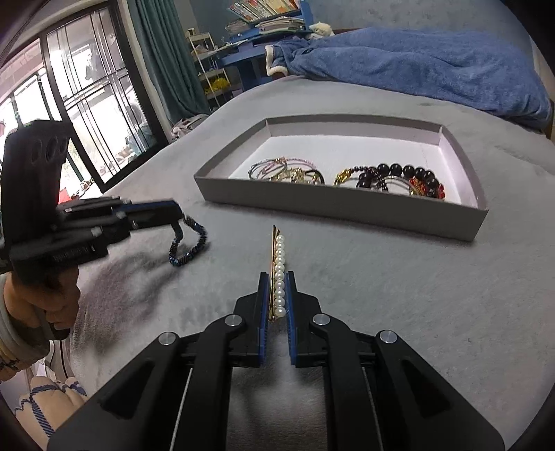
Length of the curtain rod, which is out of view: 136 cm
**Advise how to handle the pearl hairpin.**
Grip it gently, without crushing the pearls.

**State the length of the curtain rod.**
The curtain rod is 136 cm long.

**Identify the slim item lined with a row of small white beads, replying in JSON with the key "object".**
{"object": "pearl hairpin"}

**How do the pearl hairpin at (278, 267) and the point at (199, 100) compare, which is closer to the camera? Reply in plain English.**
Of the point at (199, 100) and the pearl hairpin at (278, 267), the one nearer the lens is the pearl hairpin at (278, 267).

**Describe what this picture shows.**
A gripper holds a pearl hairpin above a grey sheet, with an open box of bracelets behind it and another black gripper holding a dark beaded bracelet on the left.

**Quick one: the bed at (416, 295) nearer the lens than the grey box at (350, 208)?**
yes

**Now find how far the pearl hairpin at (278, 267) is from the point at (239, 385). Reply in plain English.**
The point at (239, 385) and the pearl hairpin at (278, 267) are 3 inches apart.

